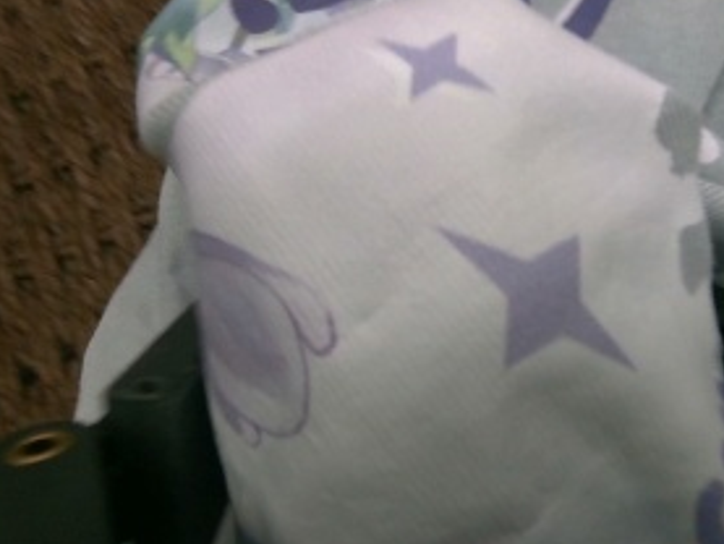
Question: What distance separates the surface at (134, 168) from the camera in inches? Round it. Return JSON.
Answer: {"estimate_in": 6}

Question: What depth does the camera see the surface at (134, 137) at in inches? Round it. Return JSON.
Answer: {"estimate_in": 6}

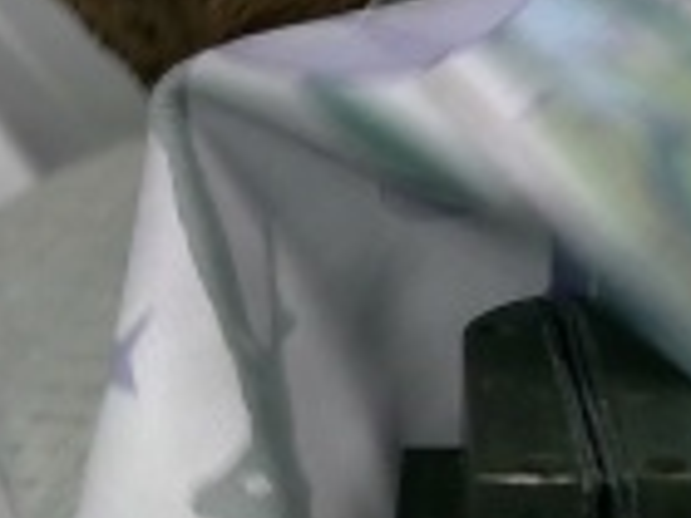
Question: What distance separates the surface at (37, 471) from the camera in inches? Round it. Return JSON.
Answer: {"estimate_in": 7}

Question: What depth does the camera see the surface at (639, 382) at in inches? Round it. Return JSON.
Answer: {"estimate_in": 3}

